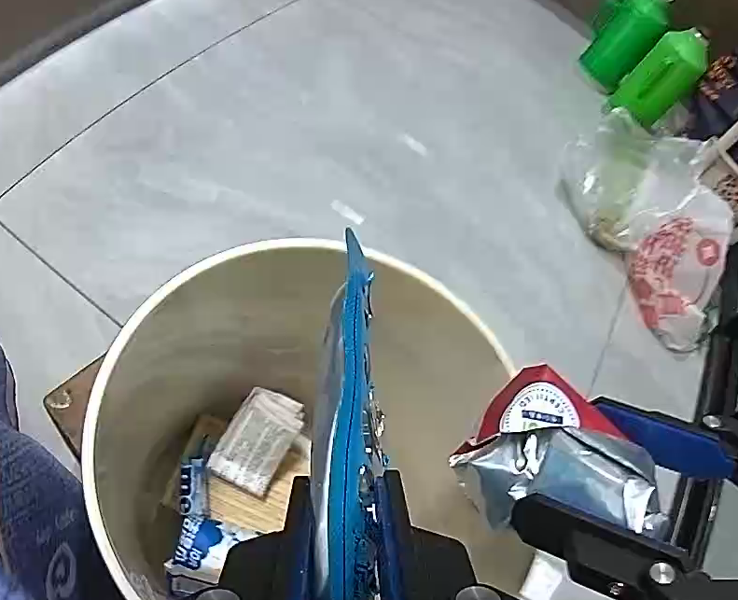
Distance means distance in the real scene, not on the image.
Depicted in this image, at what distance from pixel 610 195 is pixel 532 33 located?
2.068ft

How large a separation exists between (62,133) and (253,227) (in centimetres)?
35.3

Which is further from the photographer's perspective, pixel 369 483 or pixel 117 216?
pixel 117 216

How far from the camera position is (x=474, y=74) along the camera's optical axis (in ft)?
3.959

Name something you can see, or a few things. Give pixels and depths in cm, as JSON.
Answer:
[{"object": "blue blister pack", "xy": [347, 404], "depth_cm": 11.4}, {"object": "cream round trash bin", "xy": [137, 385], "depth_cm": 21.9}]

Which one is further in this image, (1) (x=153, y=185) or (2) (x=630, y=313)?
(2) (x=630, y=313)

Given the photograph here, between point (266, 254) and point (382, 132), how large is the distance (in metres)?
0.822

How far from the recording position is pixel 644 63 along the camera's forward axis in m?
1.190

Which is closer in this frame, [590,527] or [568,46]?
[590,527]

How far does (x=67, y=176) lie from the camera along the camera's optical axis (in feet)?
2.476

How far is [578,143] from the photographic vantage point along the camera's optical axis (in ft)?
3.874

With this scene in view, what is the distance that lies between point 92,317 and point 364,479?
67.0 cm

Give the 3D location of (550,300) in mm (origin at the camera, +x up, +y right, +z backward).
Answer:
(2, 313, -959)

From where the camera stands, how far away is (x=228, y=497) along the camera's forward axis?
342 millimetres

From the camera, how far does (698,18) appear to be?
1268 millimetres

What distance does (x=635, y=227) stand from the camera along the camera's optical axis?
103.9 cm

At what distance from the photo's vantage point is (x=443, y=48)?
121.9 centimetres

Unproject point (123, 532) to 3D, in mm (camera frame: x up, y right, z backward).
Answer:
(-91, -98, -200)
